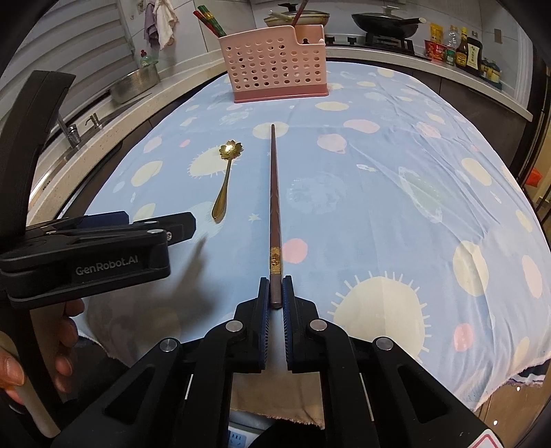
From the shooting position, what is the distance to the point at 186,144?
0.919 feet

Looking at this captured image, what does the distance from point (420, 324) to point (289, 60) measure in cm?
40.2

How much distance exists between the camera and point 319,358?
0.205 ft

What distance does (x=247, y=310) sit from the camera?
0.09 metres

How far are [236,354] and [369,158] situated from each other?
21.1cm

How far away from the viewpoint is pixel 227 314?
12.7 centimetres

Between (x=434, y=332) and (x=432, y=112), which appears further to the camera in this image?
(x=432, y=112)

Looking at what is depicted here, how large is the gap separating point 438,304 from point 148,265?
6.48 inches

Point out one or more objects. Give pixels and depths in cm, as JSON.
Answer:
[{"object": "gold spoon", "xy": [226, 179], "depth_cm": 20.9}, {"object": "chopstick", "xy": [274, 192], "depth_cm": 17.5}, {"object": "cloth", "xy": [395, 192], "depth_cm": 16.6}, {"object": "basket", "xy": [275, 69], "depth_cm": 30.1}]

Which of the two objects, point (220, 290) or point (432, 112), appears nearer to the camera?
point (220, 290)

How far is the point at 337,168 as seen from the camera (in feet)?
0.64

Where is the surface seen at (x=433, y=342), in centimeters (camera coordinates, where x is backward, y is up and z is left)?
(-9.1, -6.8, -9.6)

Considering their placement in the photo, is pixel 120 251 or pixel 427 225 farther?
pixel 427 225

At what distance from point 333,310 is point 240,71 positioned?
15.87 inches

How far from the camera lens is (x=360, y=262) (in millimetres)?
135

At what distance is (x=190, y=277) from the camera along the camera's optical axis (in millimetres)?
146

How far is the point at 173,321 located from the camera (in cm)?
12.7

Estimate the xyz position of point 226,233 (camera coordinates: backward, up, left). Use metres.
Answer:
(-0.166, -0.001, 0.040)
